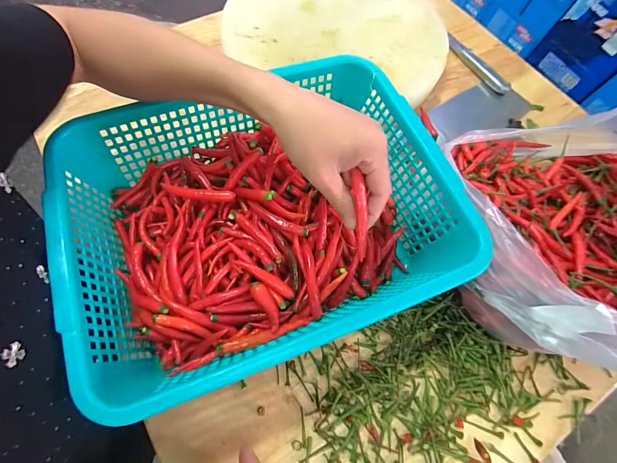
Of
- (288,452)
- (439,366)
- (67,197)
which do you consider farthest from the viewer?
(439,366)

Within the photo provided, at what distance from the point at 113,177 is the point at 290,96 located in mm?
259

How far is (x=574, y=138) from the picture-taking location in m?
0.492

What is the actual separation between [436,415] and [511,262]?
0.584 ft

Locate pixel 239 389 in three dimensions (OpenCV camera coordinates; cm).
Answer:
(-7.5, 16.5, 36.2)

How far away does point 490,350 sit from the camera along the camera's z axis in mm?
403

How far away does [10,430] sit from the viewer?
8.55 inches

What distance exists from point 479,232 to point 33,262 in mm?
397

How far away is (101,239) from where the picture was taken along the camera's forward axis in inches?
13.54

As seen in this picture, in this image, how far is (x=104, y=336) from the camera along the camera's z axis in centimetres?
29.3

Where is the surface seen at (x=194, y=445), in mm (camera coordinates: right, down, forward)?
(-115, 212, 341)

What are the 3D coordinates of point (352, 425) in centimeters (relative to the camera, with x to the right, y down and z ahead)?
(4.4, 19.9, 36.4)

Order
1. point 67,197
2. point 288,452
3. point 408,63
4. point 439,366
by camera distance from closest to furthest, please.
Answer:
point 67,197, point 288,452, point 439,366, point 408,63

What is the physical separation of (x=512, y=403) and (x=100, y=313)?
432mm

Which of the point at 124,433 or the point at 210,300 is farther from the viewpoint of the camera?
the point at 124,433

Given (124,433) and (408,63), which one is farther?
(408,63)

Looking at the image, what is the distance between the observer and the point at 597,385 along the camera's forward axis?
412 millimetres

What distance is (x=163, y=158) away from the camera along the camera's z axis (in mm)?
409

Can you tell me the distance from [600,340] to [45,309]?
47.4 cm

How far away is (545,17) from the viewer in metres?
1.091

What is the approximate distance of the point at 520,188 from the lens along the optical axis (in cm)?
45.8

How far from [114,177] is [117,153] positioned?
0.105ft

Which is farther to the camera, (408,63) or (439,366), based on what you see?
(408,63)
